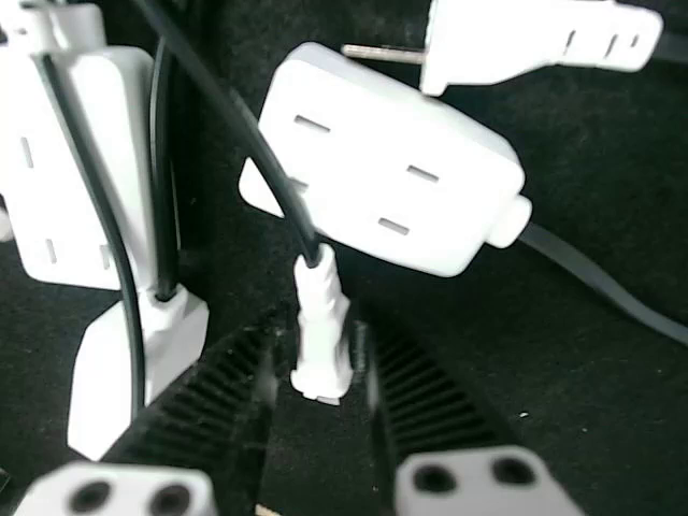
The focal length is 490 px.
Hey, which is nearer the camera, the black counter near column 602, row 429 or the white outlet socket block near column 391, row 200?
white outlet socket block

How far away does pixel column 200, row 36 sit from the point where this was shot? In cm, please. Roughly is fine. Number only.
10

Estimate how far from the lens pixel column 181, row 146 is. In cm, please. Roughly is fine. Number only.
12

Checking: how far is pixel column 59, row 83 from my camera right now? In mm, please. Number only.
94

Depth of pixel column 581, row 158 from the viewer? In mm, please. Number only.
110

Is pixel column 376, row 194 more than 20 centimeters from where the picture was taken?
nope

